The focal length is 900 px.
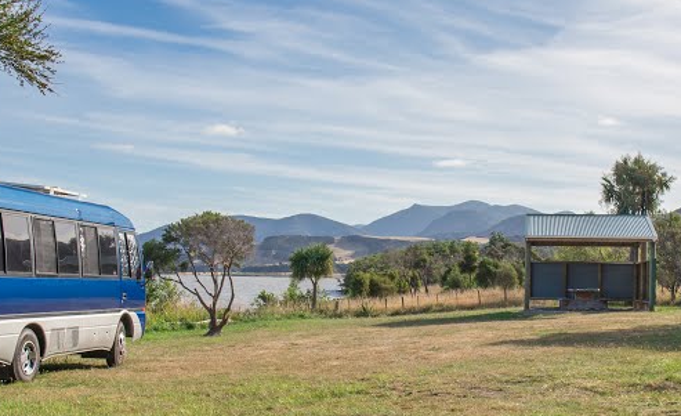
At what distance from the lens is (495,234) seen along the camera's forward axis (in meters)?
65.8

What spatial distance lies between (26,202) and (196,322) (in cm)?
1954

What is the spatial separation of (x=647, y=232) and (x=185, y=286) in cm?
1711

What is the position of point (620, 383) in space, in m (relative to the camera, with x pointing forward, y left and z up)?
(11.27, -3.52, -2.21)

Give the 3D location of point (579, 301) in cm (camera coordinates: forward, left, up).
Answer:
(3382, -900, -355)

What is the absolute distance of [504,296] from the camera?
1526 inches

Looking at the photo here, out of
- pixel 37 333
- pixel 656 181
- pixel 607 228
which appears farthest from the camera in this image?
pixel 656 181

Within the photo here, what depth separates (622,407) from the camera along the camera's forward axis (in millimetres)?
9387

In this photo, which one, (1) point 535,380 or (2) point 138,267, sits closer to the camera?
(1) point 535,380

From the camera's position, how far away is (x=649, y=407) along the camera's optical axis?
9.34 m

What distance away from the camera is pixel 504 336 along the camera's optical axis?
69.9 ft

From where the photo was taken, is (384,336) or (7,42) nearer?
(7,42)

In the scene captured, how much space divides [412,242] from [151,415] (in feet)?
221

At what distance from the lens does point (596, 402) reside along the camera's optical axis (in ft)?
31.9

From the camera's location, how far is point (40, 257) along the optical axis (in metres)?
14.3

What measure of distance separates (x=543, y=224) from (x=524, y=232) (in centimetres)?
131

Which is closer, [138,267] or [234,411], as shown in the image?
[234,411]

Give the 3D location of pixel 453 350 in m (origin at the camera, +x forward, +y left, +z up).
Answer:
(17.92, -2.26, -2.85)

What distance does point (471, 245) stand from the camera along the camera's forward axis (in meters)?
54.5

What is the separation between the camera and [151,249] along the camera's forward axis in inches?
1178

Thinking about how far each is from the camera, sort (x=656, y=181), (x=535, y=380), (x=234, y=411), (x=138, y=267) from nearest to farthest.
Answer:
(x=234, y=411) < (x=535, y=380) < (x=138, y=267) < (x=656, y=181)

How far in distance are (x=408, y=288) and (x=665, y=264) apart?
12.4m

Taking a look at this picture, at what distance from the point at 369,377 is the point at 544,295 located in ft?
74.3
